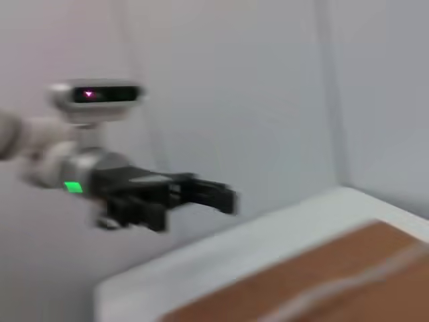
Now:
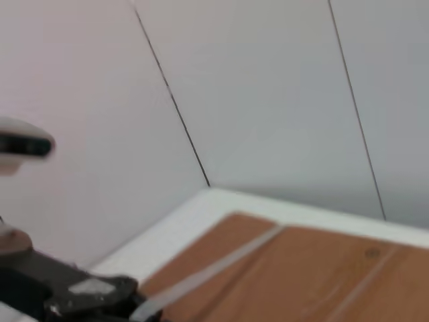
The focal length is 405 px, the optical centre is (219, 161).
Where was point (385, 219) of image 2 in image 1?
out of view
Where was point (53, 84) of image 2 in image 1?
[243, 74]
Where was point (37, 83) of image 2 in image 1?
[231, 72]
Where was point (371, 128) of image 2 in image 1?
out of view
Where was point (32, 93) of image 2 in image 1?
[225, 80]
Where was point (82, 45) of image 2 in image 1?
[274, 43]
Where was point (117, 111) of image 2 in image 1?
[290, 105]
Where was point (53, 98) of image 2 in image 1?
[241, 86]
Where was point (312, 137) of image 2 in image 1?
out of view
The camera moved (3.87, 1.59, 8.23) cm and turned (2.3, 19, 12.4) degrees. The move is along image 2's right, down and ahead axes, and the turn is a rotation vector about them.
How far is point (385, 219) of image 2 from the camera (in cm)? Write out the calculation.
Match in image 1: out of view, so can't triangulate
Estimated depth ≈ 69.7 cm
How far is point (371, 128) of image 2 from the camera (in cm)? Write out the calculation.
Match in image 1: out of view, so can't triangulate
Estimated depth ≈ 62.9 cm
